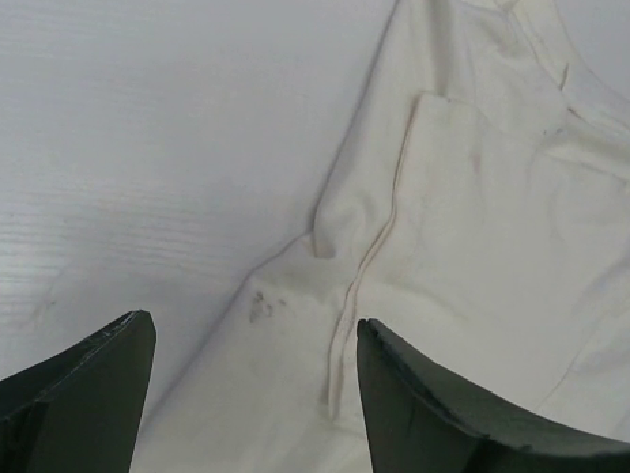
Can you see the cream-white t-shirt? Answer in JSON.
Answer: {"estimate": true}
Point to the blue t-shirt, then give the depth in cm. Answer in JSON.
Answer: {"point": null, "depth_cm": null}
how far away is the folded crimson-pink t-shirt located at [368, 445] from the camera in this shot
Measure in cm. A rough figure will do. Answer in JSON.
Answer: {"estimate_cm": null}
